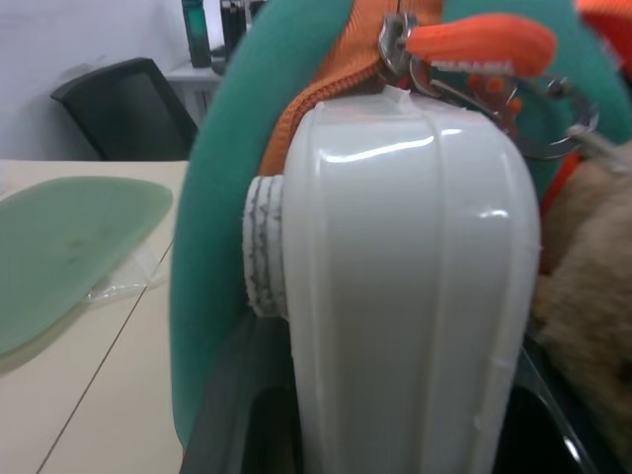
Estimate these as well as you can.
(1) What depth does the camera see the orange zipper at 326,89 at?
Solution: 0.083 m
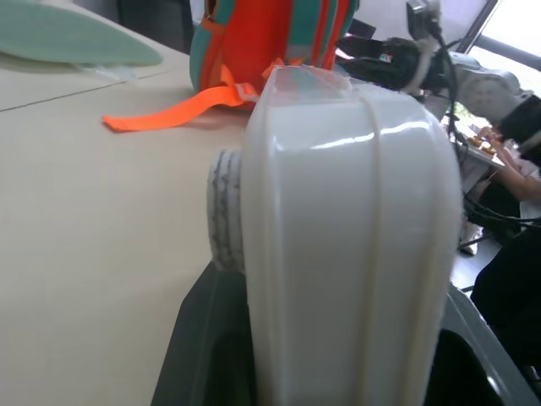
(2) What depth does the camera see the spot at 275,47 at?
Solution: 0.407 m
